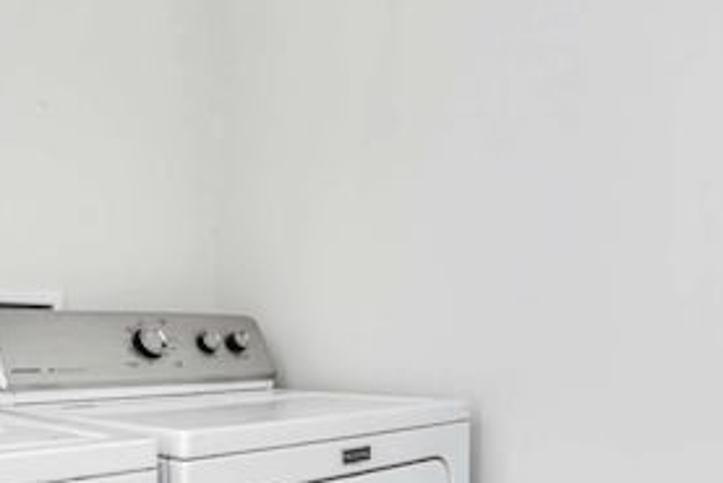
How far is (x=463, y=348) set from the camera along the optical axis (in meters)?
1.73

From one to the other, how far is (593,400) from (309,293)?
72 cm

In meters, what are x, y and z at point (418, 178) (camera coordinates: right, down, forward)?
(0.11, -0.13, 1.84)

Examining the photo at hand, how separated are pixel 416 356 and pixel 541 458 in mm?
340

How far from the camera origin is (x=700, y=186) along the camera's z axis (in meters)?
1.51

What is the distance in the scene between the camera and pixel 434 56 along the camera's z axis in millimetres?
1863

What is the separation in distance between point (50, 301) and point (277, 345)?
1.88 feet

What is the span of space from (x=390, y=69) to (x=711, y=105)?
0.68 metres

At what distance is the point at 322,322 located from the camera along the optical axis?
1964mm

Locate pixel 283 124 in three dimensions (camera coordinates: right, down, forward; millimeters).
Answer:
(-204, -286, 2110)

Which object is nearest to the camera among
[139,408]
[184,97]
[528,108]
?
[139,408]

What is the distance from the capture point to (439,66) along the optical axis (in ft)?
6.08

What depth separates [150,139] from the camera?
2088 millimetres

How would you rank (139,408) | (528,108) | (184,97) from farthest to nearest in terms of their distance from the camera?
(184,97), (528,108), (139,408)

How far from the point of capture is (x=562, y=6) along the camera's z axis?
171 centimetres

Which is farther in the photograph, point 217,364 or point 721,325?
point 217,364

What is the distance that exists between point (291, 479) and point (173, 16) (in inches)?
56.2

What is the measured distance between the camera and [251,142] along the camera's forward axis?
2176mm

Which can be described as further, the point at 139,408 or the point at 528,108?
the point at 528,108

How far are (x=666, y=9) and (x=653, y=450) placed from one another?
77 cm

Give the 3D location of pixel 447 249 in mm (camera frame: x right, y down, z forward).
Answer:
(173, 24, 1780)

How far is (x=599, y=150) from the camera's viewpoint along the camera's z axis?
1.63 metres

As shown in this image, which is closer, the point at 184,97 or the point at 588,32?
the point at 588,32
